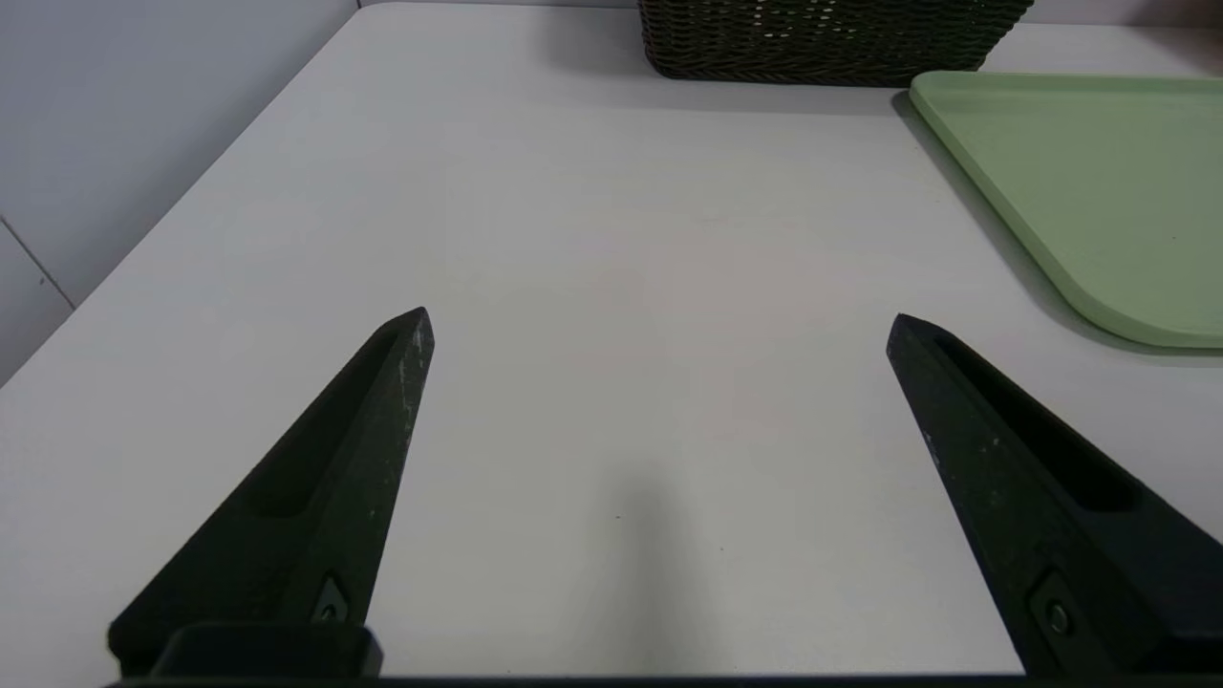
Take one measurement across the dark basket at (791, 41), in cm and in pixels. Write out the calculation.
Physical span ≈ 23.6 cm
Edge pixels: (645, 43), (996, 43)
Span in pixels = 996 - 645 = 351 px
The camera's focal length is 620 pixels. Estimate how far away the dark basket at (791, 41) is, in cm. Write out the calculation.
Depth = focal length * physical span / span in pixels = 620 * 23.6 / 351 = 41.7 cm
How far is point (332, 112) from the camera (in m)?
0.391
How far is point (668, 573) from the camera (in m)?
0.181
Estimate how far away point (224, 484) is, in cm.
19.8
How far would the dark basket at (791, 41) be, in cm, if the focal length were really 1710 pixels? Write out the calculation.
Depth = focal length * physical span / span in pixels = 1710 * 23.6 / 351 = 115.0 cm
